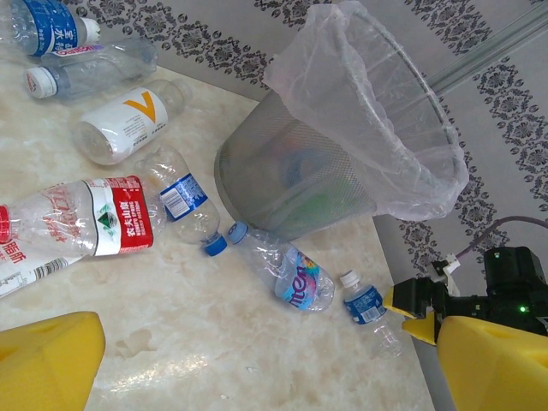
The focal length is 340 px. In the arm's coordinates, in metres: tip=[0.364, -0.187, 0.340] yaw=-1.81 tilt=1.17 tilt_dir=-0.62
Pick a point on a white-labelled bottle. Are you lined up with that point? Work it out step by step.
White-labelled bottle: at (111, 132)
Spot straight below the gripper: (34, 393)
Gap right in the image ≈ -0.022 m, ignoring height (the point only appears right of the landing spot because of the viewpoint)
Gap up in the image ≈ 0.257 m
Image right, in the arm's axes = (cos(yaw), sin(yaw)) = (cos(-1.81), sin(-1.81)) = (-0.237, -0.972)
Image up, in the arm's axes = (-sin(yaw), cos(yaw)) = (0.972, -0.237)
Move = gap right × image right + gap up × image up = -0.022 × (-0.237, -0.972) + 0.257 × (0.972, -0.237) = (0.255, -0.040) m
New position = tip + move = (0.364, -0.187) + (0.255, -0.040) = (0.619, -0.227) m
Length of the move = √(0.255² + (-0.040)²) = 0.258 m
Lined up (within 0.02 m)? 0.258 ≥ 0.02, so no
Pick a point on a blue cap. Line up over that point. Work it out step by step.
Blue cap: at (238, 230)
Spot straight below the gripper: (34, 393)
Gap right in the image ≈ 0.175 m
Gap up in the image ≈ 0.210 m
Image right, in the arm's axes = (cos(yaw), sin(yaw)) = (cos(-1.81), sin(-1.81)) = (-0.237, -0.972)
Image up, in the arm's axes = (-sin(yaw), cos(yaw)) = (0.972, -0.237)
Move = gap right × image right + gap up × image up = 0.175 × (-0.237, -0.972) + 0.210 × (0.972, -0.237) = (0.163, -0.220) m
New position = tip + move = (0.364, -0.187) + (0.163, -0.220) = (0.527, -0.407) m
Length of the move = √(0.163² + (-0.220)²) = 0.274 m
Lined up to begin with (within 0.02 m)? 0.274 ≥ 0.02, so no
